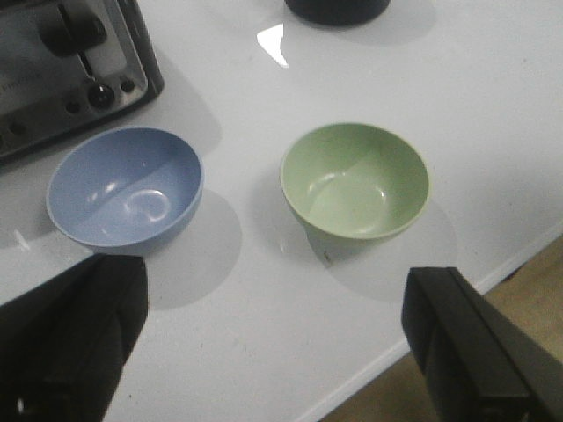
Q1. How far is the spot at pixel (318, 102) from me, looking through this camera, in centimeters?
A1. Depth: 52.1 cm.

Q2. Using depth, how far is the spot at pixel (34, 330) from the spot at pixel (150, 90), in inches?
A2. Best guess: 17.7 in.

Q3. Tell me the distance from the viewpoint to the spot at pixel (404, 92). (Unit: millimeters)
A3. Depth: 530 mm.

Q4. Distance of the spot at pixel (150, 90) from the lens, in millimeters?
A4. 491 mm from the camera.

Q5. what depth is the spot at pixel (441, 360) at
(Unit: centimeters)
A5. It's about 8.5 cm away.

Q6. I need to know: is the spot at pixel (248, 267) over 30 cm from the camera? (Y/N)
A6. Y

